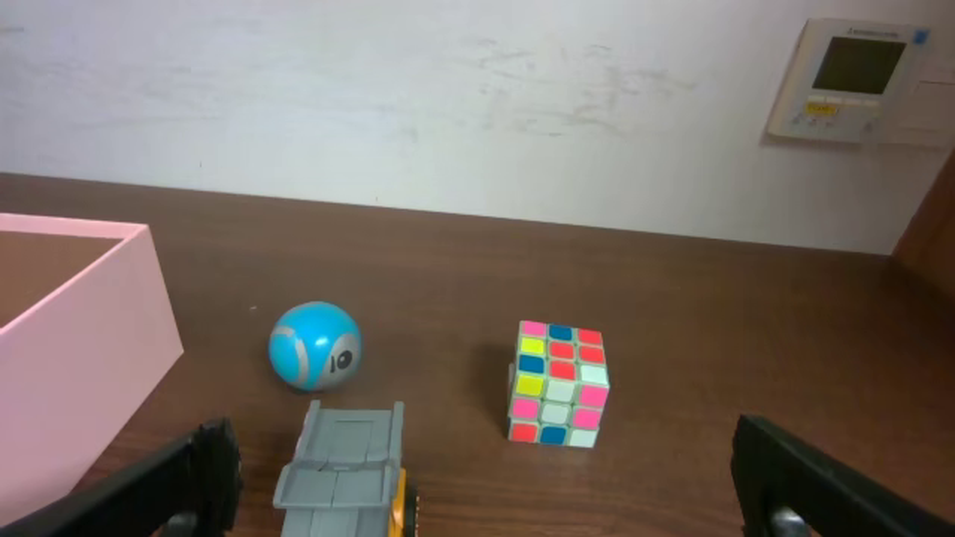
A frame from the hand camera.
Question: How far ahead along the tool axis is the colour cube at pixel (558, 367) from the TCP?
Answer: Around 170 millimetres

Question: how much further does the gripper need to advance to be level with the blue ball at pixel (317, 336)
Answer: Around 188 millimetres

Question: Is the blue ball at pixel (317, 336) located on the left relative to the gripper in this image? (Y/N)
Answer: Y

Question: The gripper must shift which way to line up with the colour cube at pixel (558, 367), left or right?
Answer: Right

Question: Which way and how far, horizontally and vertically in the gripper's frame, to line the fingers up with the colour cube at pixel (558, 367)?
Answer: Right: 51 millimetres, down: 106 millimetres

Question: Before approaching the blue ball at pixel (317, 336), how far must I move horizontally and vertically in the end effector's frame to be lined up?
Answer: Left: 100 millimetres, down: 96 millimetres

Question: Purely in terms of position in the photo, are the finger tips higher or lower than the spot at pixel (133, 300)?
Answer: Lower

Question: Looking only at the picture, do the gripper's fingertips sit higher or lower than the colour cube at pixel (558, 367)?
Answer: Lower

